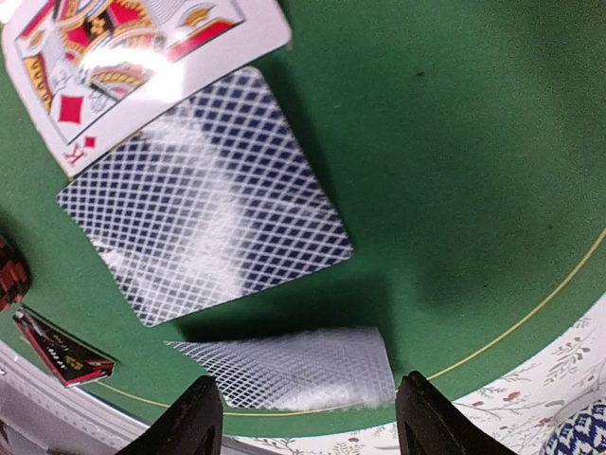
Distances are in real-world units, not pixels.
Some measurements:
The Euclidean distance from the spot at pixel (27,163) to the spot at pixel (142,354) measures 10 cm.
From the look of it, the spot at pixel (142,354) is 14 cm from the camera.
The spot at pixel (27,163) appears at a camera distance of 9 cm.
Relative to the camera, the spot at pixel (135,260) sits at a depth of 10 cm.
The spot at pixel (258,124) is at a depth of 8 cm.
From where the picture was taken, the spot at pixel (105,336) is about 13 cm away.
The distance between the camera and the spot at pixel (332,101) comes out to 8 cm.
